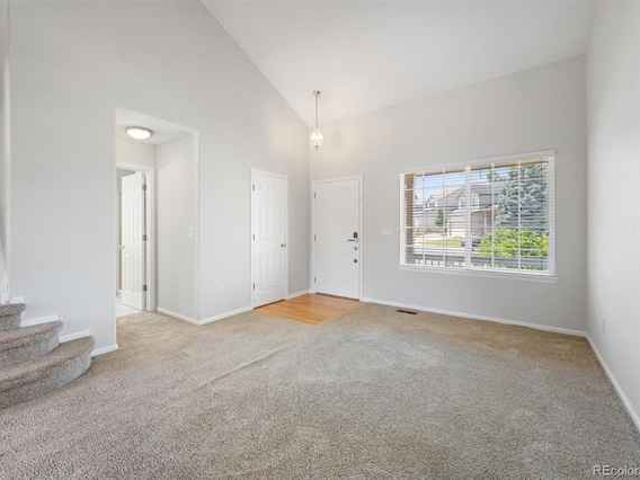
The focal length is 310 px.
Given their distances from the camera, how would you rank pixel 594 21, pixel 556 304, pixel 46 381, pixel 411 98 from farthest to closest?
pixel 411 98 → pixel 556 304 → pixel 594 21 → pixel 46 381

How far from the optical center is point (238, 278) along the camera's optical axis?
4.46 meters

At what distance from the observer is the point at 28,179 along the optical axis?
2.55m

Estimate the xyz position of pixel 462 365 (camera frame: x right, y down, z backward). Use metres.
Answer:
(1.28, 1.14, -2.88)

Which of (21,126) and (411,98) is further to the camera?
(411,98)

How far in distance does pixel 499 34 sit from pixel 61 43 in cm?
448

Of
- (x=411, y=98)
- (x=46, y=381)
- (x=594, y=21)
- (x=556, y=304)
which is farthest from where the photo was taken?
(x=411, y=98)

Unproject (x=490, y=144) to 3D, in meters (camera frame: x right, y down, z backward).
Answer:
(2.21, -1.24, -4.16)

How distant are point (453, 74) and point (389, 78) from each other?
2.71 ft

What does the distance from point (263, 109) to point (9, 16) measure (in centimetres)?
294

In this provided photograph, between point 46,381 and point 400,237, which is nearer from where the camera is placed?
point 46,381

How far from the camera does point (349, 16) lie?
3668mm

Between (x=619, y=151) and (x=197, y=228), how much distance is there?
13.6 feet

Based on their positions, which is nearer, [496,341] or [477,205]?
[496,341]

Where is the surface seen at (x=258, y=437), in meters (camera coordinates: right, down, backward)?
(-0.37, 1.18, -1.82)

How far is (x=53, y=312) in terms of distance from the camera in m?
2.68

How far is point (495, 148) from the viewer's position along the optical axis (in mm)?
4132

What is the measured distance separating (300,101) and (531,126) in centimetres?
335

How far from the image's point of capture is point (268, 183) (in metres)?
4.99

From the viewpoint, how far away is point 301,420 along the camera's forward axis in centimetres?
200

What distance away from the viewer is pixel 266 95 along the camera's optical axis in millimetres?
4916

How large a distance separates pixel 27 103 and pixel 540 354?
17.2 ft

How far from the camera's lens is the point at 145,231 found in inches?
175
